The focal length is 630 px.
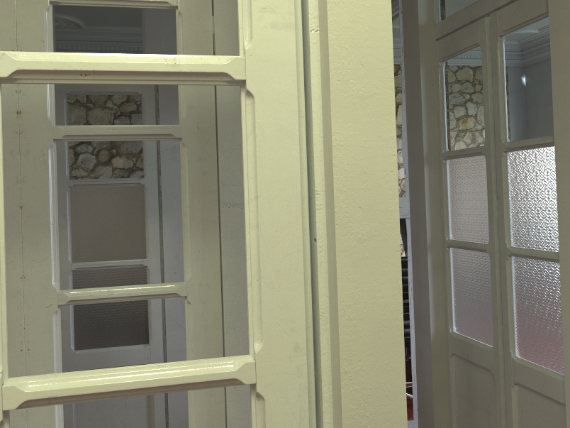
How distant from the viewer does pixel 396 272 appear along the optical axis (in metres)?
0.92

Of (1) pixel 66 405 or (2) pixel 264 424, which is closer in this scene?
(2) pixel 264 424

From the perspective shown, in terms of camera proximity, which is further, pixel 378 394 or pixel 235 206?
pixel 235 206

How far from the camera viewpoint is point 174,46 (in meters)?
3.20

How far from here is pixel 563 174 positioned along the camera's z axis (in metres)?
2.15

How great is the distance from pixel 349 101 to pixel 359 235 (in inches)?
7.6

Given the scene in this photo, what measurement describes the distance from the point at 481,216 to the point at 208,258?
5.03 feet

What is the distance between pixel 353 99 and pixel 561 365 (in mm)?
1876

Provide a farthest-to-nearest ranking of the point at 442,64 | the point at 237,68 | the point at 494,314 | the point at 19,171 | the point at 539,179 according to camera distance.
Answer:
the point at 442,64 → the point at 494,314 → the point at 539,179 → the point at 19,171 → the point at 237,68

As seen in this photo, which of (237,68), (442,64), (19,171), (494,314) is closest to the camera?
(237,68)

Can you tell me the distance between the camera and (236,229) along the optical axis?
176 cm

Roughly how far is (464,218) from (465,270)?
0.24 m

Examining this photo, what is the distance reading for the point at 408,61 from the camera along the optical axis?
10.6 ft

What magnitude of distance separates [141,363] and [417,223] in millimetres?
1567

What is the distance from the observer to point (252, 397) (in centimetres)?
93

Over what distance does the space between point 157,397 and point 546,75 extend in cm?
234

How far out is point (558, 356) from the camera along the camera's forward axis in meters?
2.38

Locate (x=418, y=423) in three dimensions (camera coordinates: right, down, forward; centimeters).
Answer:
(69, 108, 333)

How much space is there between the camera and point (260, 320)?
92 cm

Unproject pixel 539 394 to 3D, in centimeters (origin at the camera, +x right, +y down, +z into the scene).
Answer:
(99, 70, 250)

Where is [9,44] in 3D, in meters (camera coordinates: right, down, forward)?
(-0.72, -0.44, 1.61)

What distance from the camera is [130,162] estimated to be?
3.17 metres

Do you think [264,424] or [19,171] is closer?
[264,424]
